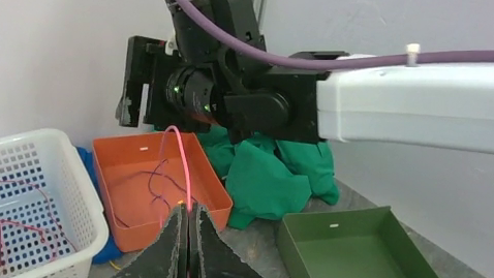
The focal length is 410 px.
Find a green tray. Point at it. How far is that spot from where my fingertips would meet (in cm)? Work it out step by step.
Where the fingertips would meet: pixel (190, 215), depth ≈ 14.9 cm
Green tray: pixel (358, 251), depth ≈ 64.5 cm
Ahead = object depth - fingertip depth = 64.5 - 14.9 = 49.6 cm
Right of the fingertips ≈ 26.2 cm
Down from the fingertips ≈ 12.0 cm
Total distance = sqrt(ahead^2 + right^2 + down^2) = sqrt(49.6^2 + 26.2^2 + 12.0^2) = 57.4 cm
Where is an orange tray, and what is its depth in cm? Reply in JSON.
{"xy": [123, 158], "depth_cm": 73.2}
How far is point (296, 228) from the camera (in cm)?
62.4
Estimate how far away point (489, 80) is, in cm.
23.7
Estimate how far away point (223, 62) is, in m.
0.336
